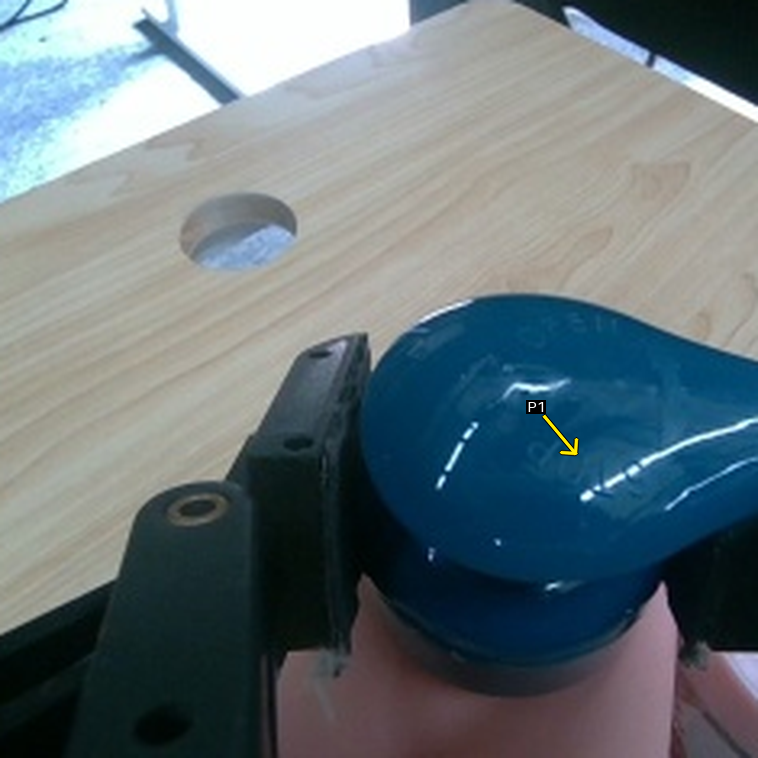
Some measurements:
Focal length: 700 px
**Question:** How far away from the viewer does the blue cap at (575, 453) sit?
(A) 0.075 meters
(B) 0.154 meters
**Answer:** A

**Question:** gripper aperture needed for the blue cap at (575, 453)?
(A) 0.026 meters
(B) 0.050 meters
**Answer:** B

